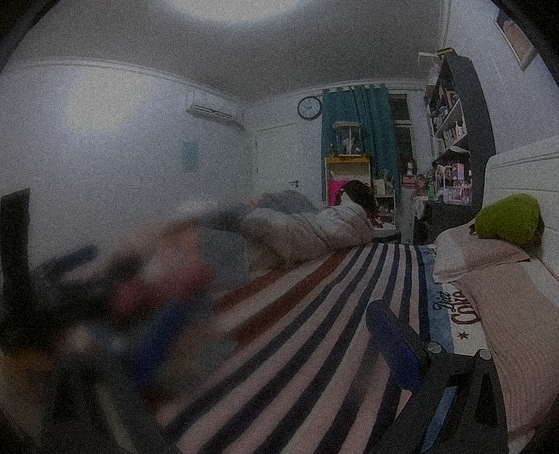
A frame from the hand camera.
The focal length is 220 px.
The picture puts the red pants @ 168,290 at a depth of 0.29 m.
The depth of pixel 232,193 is 3.33 m.
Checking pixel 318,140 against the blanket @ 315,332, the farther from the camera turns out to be pixel 318,140.
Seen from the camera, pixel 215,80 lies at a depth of 2.43 m.
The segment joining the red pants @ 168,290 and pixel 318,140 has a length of 3.24 m.
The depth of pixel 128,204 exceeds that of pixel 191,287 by 1.54 m.
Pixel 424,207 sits 1.47 m from the camera.
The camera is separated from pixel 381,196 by 2.49 m.
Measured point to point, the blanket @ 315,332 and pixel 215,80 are 3.33 m apart.
